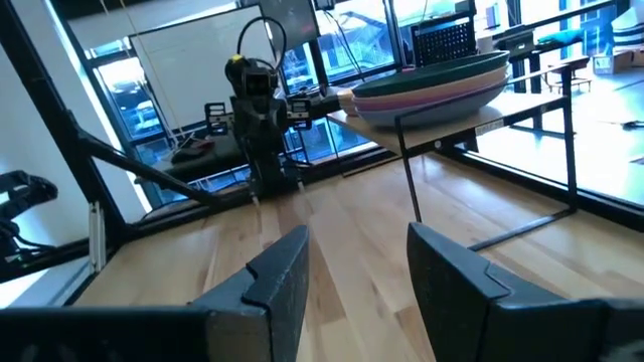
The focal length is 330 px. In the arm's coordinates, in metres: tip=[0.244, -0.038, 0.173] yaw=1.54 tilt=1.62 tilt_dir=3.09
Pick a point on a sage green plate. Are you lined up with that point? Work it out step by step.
Sage green plate: pixel (453, 70)
Going straight down, the gripper lands: below the picture
Error right in the picture ≈ 0.128 m
Error up in the picture ≈ 0.249 m
Picture right, in the arm's axes = (cos(yaw), sin(yaw)) = (cos(1.54), sin(1.54)) = (0.031, 1.000)
Picture up, in the arm's axes = (-sin(yaw), cos(yaw)) = (-1.000, 0.031)
Move = error right × picture right + error up × picture up = 0.128 × (0.031, 1.000) + 0.249 × (-1.000, 0.031) = (-0.245, 0.136) m
Target = tip + move = (0.244, -0.038) + (-0.245, 0.136) = (-0.001, 0.098) m
Distance to move = √((-0.245)² + 0.136²) = 0.280 m
Lined up (within 0.02 m)? 0.280 ≥ 0.02, so no
